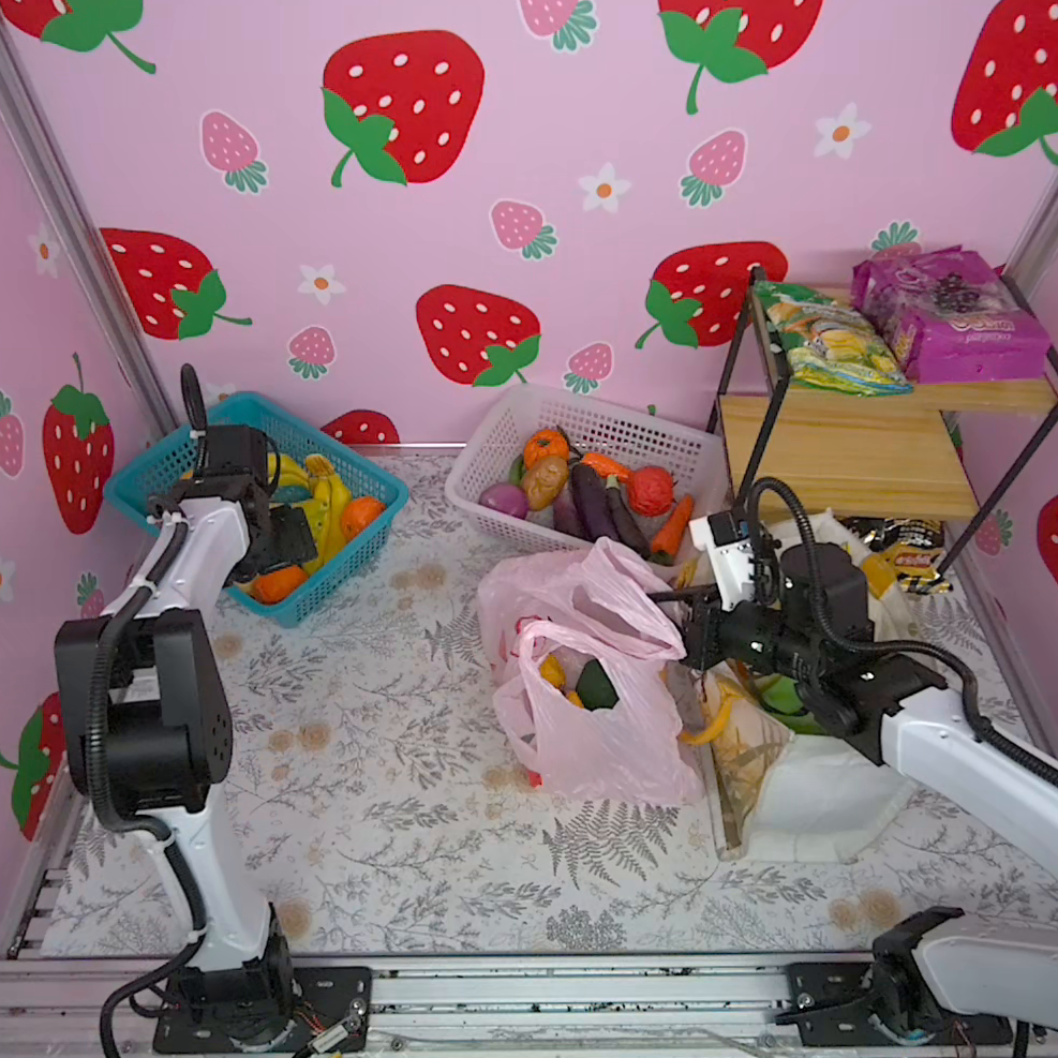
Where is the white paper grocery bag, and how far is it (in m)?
(825, 800), 0.762 m
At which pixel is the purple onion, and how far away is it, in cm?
(508, 498), 110.7 cm
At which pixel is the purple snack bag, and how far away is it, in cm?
(951, 315), 79.6 cm
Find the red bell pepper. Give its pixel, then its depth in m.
(651, 491), 1.105 m
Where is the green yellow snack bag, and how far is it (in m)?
(828, 351), 0.798 m
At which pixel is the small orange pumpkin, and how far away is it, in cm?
(544, 444), 117.7 cm
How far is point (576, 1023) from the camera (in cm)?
75.2
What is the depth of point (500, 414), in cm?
116.7
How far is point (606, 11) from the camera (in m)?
0.818
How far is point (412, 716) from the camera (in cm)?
95.4
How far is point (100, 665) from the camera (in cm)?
51.8
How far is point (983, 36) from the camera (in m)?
0.831
